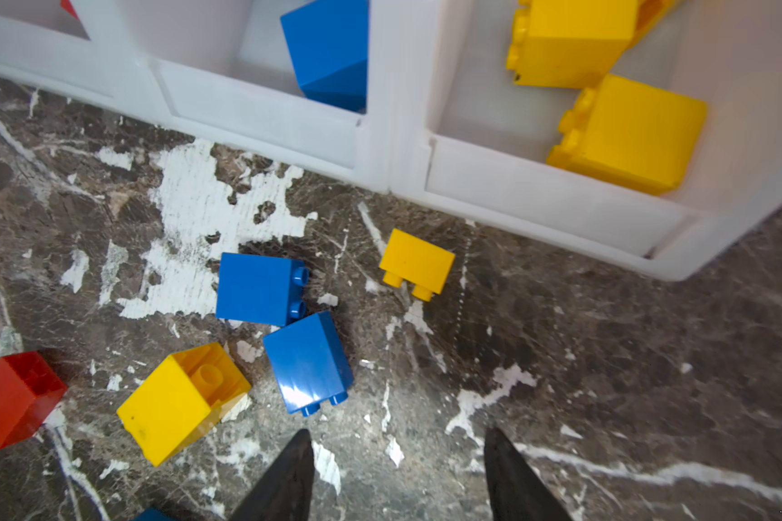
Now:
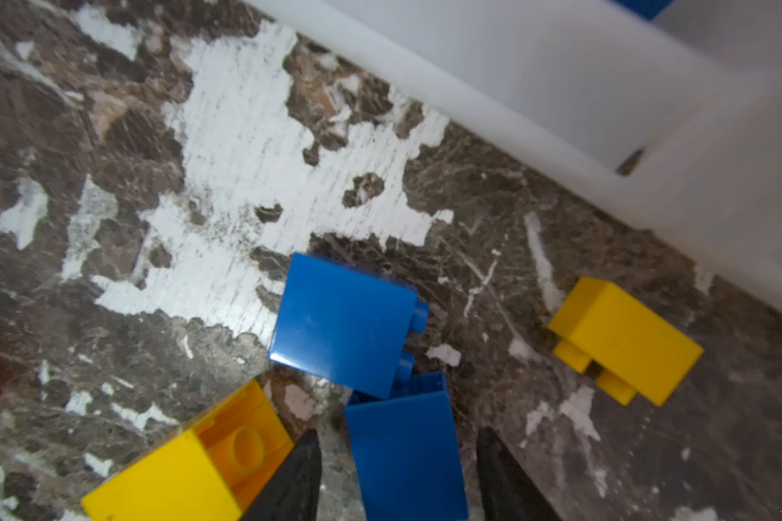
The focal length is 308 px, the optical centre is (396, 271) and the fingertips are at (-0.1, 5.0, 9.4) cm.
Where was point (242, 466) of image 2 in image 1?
[209, 383]
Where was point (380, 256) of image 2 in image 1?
[280, 248]
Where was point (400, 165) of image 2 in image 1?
[282, 193]
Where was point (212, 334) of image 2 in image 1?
[189, 319]
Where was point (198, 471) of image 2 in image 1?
[178, 381]
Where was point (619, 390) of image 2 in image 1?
[423, 294]
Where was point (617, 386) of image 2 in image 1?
[421, 291]
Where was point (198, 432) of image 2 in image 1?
[177, 360]
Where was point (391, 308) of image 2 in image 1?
[278, 272]
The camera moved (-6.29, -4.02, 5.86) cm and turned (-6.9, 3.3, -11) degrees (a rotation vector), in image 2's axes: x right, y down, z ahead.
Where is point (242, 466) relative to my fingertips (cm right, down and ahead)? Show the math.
In image 1: (209, 383)
Lens distortion: small
Without the rotation = (209, 383) rotated by (6.9, -3.3, 11) degrees = (175, 307)
Parallax in y = 307 - 466 = -159 px
Pixels from centre = 307 - 271 = 36 px
Depth = (focal length × move down - pixels from centre × move ahead) / parallax = (308 × (-4.02) - 36 × 5.86) / (-159) = (-1238.16 - 210.96) / (-159) = -1449.12 / (-159) = 9.1 cm
Right of the camera ≈ -4.6 cm
Down from the camera ≈ 5.4 cm
Offset = (right, down, depth) - fingertips = (-4.6, 5.4, 9.1) - (-0.1, 5.0, 9.4) = (-4.5, 0.4, -0.3) cm
Between the fingers? maybe
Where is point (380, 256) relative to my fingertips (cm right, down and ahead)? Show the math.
In image 1: (280, 248)
Lens distortion: small
Without the rotation = (280, 248) rotated by (6.9, -3.3, 11) degrees = (267, 185)
Parallax in x = 267 - 380 = -113 px
Pixels from centre = 267 - 396 = -129 px
Depth = (focal length × move right - pixels from centre × move ahead) / parallax = (308 × (-6.29) - (-129) × 5.86) / (-113) = (-1937.32 - (-755.94)) / (-113) = -1181.38 / (-113) = 10.5 cm
Right of the camera = (x - centre x) × depth / focal length = (380 - 396) × 10.5 / 308 = -0.5 cm
Down from the camera = (y - centre y) × depth / focal length = (256 - 271) × 10.5 / 308 = -0.5 cm
Offset = (right, down, depth) - fingertips = (-0.5, -0.5, 10.5) - (-0.1, 5.0, 9.4) = (-0.4, -5.5, 1.1) cm
Between the fingers? no
